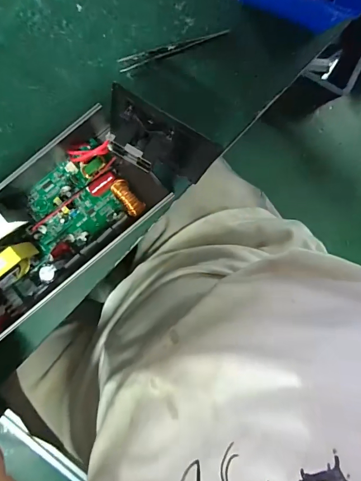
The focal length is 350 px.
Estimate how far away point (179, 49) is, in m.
0.342
